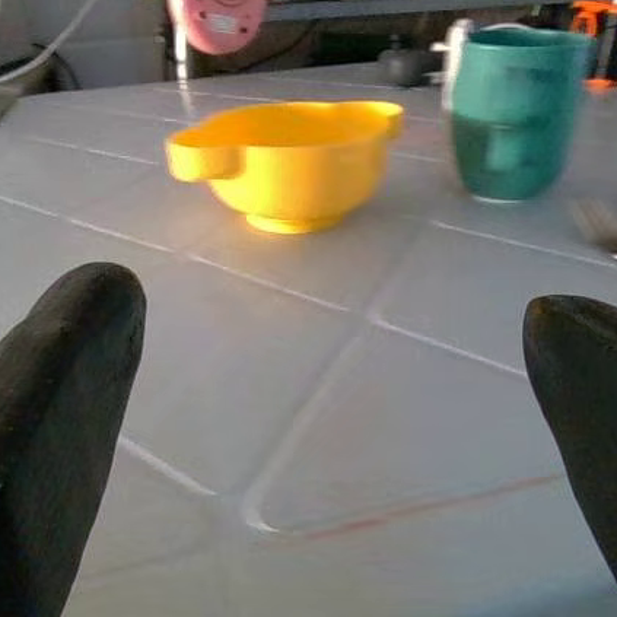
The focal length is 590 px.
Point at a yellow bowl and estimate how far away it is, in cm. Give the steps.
Location: (295, 164)
Edge pixels: (170, 170), (384, 165)
Size in pixels = sqrt((384 - 170)**2 + (170 - 165)**2) = 214 px
Real size ~ 11.4 cm
Distance = focal length * real size / size in pixels = 590 * 11.4 / 214 = 31.4 cm
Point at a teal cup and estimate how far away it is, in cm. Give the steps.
Location: (518, 88)
Edge pixels: (449, 101), (574, 124)
Size in pixels = sqrt((574 - 449)**2 + (124 - 101)**2) = 127 px
Real size ~ 7.2 cm
Distance = focal length * real size / size in pixels = 590 * 7.2 / 127 = 33.4 cm
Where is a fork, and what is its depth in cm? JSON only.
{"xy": [595, 222], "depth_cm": 33.1}
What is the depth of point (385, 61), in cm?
65.9
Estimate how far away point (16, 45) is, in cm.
87.1
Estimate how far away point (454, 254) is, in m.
0.306
